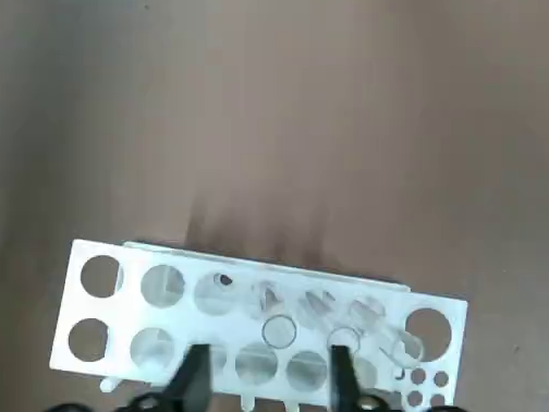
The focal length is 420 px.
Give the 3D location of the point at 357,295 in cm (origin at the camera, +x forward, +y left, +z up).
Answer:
(23.4, -4.7, -5.1)

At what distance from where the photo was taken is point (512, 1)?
0.359 metres

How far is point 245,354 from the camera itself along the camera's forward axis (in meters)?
0.227

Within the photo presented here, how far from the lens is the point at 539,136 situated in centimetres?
34.8

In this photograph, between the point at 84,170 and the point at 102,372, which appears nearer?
the point at 102,372

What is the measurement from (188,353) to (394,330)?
134 mm

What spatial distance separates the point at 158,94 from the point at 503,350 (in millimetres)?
344

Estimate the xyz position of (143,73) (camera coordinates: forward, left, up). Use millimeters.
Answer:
(336, 101, 102)

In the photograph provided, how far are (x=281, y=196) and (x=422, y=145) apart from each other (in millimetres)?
123

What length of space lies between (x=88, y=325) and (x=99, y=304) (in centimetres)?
10.7

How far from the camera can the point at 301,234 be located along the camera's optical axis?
33.0cm

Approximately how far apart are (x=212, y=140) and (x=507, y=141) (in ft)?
0.795

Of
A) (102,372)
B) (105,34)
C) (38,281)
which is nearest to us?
(102,372)

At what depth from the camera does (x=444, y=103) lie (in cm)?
34.7

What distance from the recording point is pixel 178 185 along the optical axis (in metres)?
0.328

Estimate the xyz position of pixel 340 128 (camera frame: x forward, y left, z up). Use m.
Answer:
(0.340, -0.053, 0.062)

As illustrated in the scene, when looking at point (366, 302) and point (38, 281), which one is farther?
point (38, 281)

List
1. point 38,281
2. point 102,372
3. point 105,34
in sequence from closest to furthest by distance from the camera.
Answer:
point 102,372, point 38,281, point 105,34

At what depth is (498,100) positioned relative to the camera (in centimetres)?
34.9

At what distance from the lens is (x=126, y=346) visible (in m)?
0.222

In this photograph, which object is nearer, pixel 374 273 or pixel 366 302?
pixel 366 302

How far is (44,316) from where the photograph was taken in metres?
0.314

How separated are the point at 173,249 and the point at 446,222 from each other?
0.214 m
